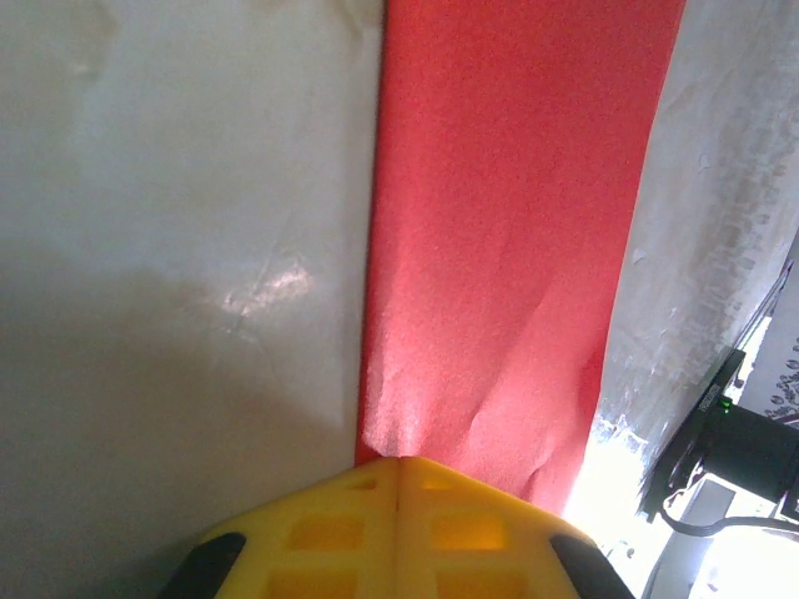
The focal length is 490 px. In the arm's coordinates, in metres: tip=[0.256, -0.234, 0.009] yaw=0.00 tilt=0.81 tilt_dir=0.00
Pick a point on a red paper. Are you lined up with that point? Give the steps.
Red paper: pixel (517, 105)
Where the gripper would land, going straight down: (394, 481)
Offset right in the image ≈ 0.028 m
Offset up in the image ≈ 0.066 m
Image right, in the arm's axes = (cos(yaw), sin(yaw)) = (cos(0.00), sin(0.00)) = (1.000, 0.000)
Image up, in the arm's axes = (-sin(yaw), cos(yaw)) = (0.000, 1.000)
Move = offset right × image right + offset up × image up = 0.028 × (1.000, 0.000) + 0.066 × (0.000, 1.000) = (0.028, 0.066) m
Target = tip + move = (0.256, -0.234) + (0.028, 0.066) = (0.284, -0.168) m
Distance to move = √(0.028² + 0.066²) = 0.072 m
Lined up (within 0.02 m)? 0.072 ≥ 0.02, so no
